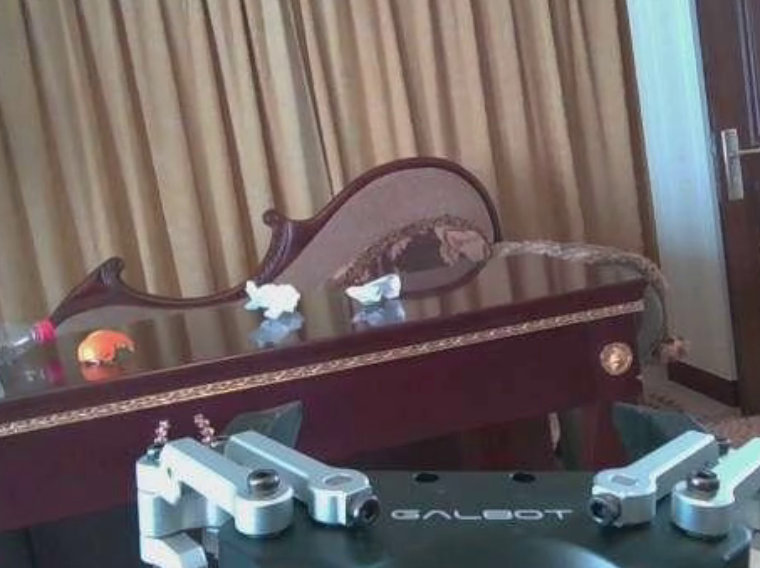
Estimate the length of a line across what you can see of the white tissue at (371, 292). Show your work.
True size ≈ 7.0 cm
Opposite edges: (353, 298), (399, 283)
Apparent size = √((399 − 353)² + (298 − 283)²) = 48 px
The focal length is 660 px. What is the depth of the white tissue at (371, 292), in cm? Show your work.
Distance from the camera = focal length × true size / apparent size = 660 × 7.0 / 48 = 96.2 cm
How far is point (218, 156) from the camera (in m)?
2.74
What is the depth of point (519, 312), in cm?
81.2
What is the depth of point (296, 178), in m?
2.77
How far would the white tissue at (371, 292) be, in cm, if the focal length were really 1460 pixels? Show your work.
Distance from the camera = focal length × true size / apparent size = 1460 × 7.0 / 48 = 212.9 cm
